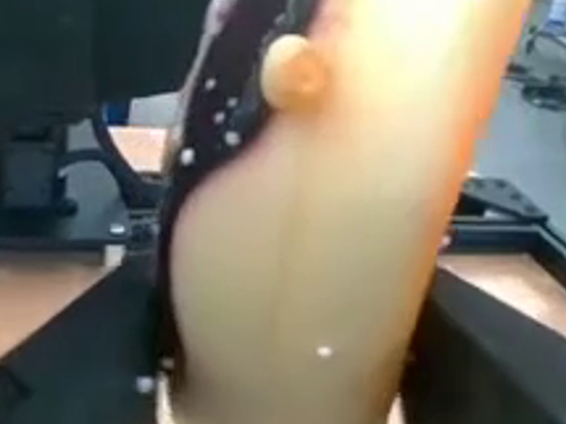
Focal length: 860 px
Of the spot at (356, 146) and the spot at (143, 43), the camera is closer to the spot at (356, 146).
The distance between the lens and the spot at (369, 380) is 9.6 cm.
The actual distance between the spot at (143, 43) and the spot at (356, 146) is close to 5.4 cm.
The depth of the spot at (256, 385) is 9.5 cm.
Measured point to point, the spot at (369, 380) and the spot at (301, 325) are 1.2 cm apart.
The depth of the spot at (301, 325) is 9.0 cm.
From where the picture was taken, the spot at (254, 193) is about 8.6 cm away.
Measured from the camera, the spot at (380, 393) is 9.9 cm away.
